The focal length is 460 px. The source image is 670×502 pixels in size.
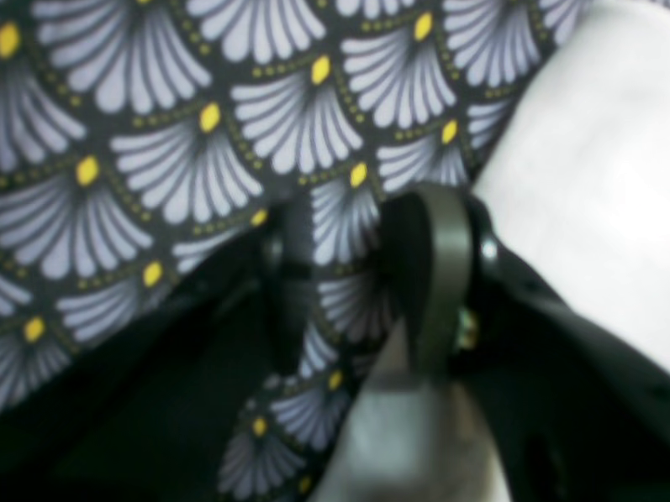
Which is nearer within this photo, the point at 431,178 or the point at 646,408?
the point at 646,408

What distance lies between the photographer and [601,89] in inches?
4.63

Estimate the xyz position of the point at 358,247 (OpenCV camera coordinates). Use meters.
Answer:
(0.007, -0.001, 0.128)

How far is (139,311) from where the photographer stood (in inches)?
4.63

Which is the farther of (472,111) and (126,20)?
(472,111)

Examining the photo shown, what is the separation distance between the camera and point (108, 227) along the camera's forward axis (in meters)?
0.109

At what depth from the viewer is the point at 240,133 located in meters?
0.111

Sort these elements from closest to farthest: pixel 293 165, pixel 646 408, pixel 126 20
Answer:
pixel 646 408, pixel 126 20, pixel 293 165

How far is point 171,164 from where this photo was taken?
0.109m

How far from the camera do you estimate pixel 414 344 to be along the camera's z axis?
98 millimetres

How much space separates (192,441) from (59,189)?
2.50 inches

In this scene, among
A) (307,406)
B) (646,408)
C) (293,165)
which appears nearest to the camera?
(646,408)

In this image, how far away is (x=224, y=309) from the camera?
81mm

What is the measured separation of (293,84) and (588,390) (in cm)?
8.9

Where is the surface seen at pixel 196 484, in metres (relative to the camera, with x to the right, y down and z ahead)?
(-0.023, 0.040, 0.080)

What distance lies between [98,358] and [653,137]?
5.63 inches

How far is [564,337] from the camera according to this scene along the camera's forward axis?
68 millimetres

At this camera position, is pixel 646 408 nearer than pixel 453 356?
Yes

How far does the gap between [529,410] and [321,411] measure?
3.15 inches

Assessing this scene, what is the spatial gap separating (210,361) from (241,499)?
0.089 meters

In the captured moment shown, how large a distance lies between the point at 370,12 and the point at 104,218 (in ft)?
0.260

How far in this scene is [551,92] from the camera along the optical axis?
4.67 inches

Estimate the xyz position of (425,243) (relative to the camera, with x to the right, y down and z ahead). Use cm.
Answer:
(1.9, -0.2, 9.2)
